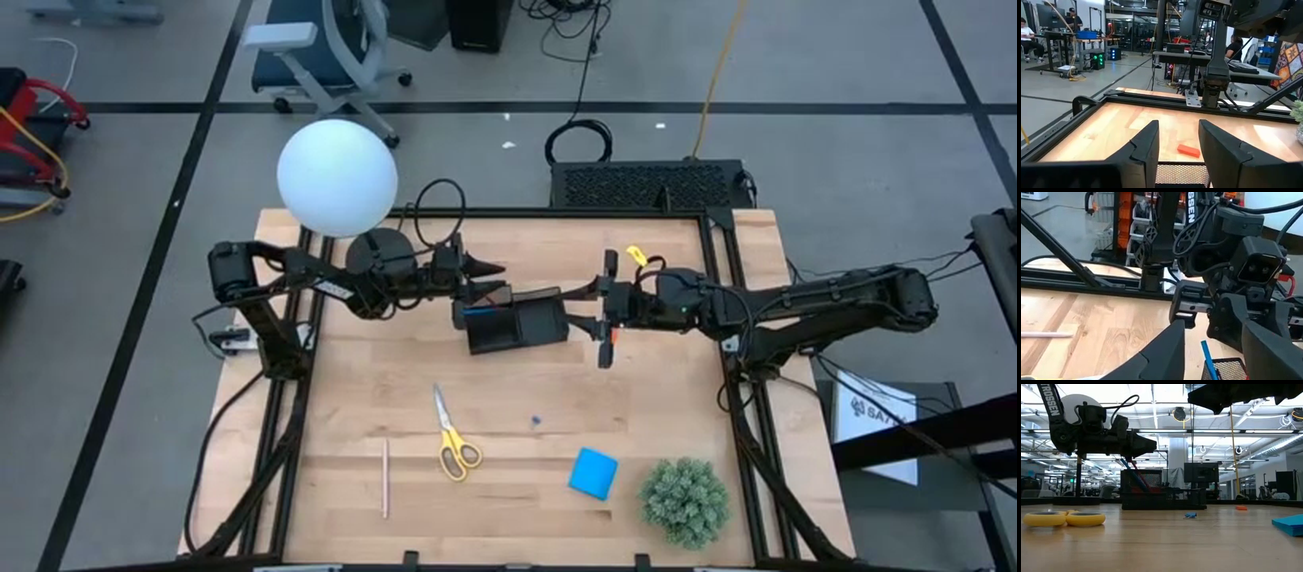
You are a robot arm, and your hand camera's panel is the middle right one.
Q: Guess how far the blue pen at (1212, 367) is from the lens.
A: 0.320 meters
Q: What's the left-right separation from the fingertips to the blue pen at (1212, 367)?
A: Right: 0.020 meters
